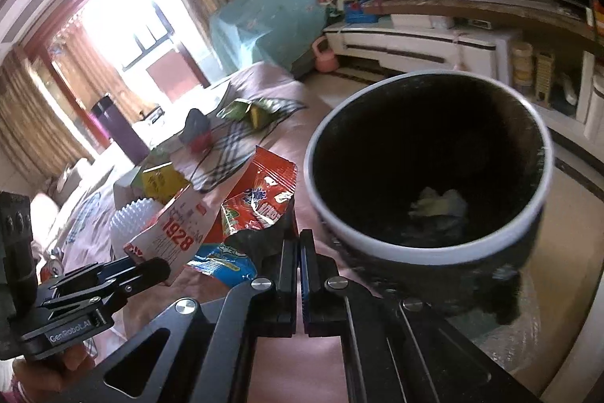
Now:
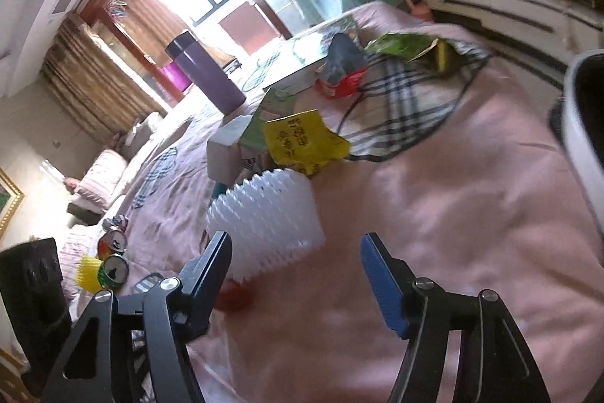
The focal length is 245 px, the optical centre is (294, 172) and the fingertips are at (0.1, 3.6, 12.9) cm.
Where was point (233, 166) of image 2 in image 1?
[128, 200]
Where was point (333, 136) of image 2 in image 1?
[181, 179]
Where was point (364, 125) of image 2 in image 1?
[205, 170]
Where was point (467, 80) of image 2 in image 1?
[269, 131]
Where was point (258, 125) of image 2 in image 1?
[141, 174]
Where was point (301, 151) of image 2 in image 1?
[162, 189]
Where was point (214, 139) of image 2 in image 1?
[118, 183]
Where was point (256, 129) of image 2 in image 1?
[140, 176]
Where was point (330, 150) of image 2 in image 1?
[179, 187]
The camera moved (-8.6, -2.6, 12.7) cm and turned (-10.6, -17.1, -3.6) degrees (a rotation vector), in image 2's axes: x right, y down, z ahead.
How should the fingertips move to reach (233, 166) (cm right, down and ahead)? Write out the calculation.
In image 1: (128, 200)
Lens distortion: too large to triangulate
Depth ≈ 24.3 cm
Right of the camera = (x − centre x) × depth ÷ focal length = (233 − 294) × 24.3 ÷ 245 = -6.1 cm
Down from the camera = (y − centre y) × depth ÷ focal length = (166 − 172) × 24.3 ÷ 245 = -0.6 cm
From the fingertips = (right, down, depth) − fingertips = (-6.1, -0.6, 24.3) − (0.1, 3.6, 12.9) = (-6.2, -4.2, 11.4) cm
Between the fingers? no
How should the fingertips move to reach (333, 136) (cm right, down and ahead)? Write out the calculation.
In image 1: (181, 179)
Lens distortion: too large to triangulate
Depth ≈ 20.1 cm
Right of the camera = (x − centre x) × depth ÷ focal length = (333 − 294) × 20.1 ÷ 245 = 3.2 cm
Down from the camera = (y − centre y) × depth ÷ focal length = (136 − 172) × 20.1 ÷ 245 = -3.0 cm
From the fingertips = (right, down, depth) − fingertips = (3.2, -3.0, 20.1) − (0.1, 3.6, 12.9) = (3.1, -6.6, 7.2) cm
Between the fingers? no
